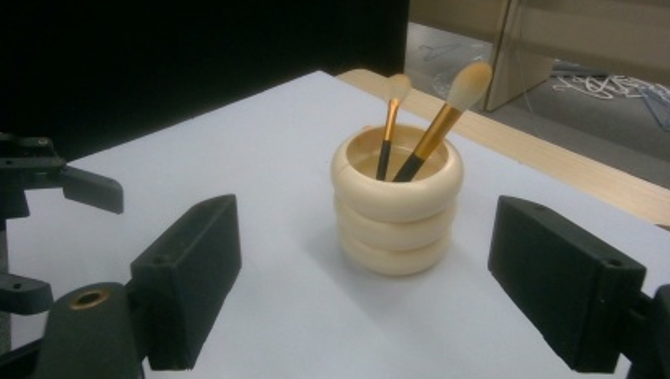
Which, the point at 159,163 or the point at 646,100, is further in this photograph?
the point at 646,100

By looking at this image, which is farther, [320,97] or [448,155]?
[320,97]

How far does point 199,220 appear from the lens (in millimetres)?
80

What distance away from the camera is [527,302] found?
0.087 m

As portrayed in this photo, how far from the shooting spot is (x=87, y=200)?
9.26 inches

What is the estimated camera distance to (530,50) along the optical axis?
1445 mm

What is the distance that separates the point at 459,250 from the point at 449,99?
13.8 centimetres

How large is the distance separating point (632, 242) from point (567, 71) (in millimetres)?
2033

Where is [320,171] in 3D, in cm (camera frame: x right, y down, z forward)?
(-1.7, -2.1, 42.0)

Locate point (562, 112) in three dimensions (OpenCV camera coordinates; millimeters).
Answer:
(1097, -374, 1690)

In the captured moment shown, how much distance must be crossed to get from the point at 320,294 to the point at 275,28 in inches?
38.37

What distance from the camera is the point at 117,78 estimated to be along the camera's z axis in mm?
830

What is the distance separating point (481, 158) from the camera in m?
0.417

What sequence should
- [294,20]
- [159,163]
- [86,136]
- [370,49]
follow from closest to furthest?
[159,163] < [86,136] < [294,20] < [370,49]

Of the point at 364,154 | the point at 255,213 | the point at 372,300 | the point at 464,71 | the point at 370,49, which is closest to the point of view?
the point at 464,71

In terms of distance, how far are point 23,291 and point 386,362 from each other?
8.51 inches

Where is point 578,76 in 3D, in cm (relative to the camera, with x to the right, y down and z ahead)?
(134.4, -62.3, 193.3)

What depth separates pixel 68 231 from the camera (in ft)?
1.208

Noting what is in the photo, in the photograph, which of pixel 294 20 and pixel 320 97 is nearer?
pixel 320 97

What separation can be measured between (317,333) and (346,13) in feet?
4.103

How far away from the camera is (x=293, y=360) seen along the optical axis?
0.253 m

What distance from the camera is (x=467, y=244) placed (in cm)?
32.2

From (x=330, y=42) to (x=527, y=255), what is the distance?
129.1cm
